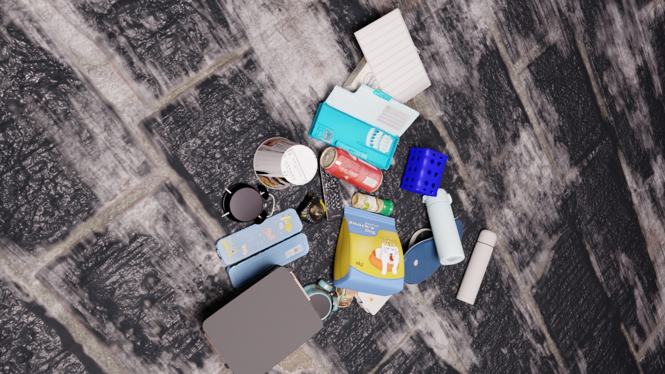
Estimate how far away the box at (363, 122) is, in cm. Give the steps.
Edge pixels: (319, 104), (398, 140)
True size across the line of sight ≈ 21.6 cm
Size in pixels = √((398 − 319)² + (140 − 104)²) = 87 px
Focal length ≈ 480 px
Depth = focal length × true size / size in pixels = 480 × 21.6 / 87 = 119.2 cm
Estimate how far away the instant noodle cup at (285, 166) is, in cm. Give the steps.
Edge pixels: (253, 163), (318, 163)
True size across the line of sight ≈ 14.5 cm
Size in pixels = 318 − 253 = 65 px
Depth = focal length × true size / size in pixels = 480 × 14.5 / 65 = 107.1 cm
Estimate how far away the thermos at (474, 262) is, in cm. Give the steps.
Edge pixels: (490, 230), (464, 302)
True size across the line of sight ≈ 22.8 cm
Size in pixels = √((490 − 464)² + (302 − 230)²) = 77 px
Depth = focal length × true size / size in pixels = 480 × 22.8 / 77 = 142.1 cm
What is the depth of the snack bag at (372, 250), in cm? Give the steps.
Edge pixels: (369, 211), (370, 294)
True size across the line of sight ≈ 20.7 cm
Size in pixels = √((370 − 369)² + (294 − 211)²) = 83 px
Depth = focal length × true size / size in pixels = 480 × 20.7 / 83 = 119.7 cm
